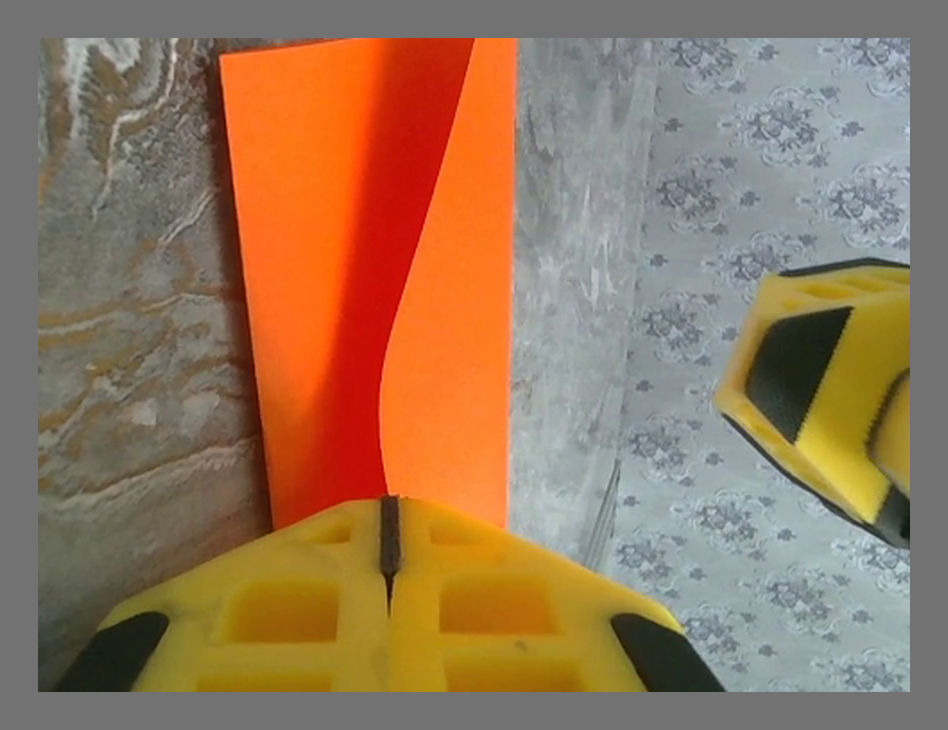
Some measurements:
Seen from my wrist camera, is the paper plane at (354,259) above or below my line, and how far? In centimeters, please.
Up by 3.4 centimetres
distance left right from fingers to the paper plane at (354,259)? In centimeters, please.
Left by 0.5 centimetres
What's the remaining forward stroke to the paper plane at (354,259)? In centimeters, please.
Around 1.5 centimetres
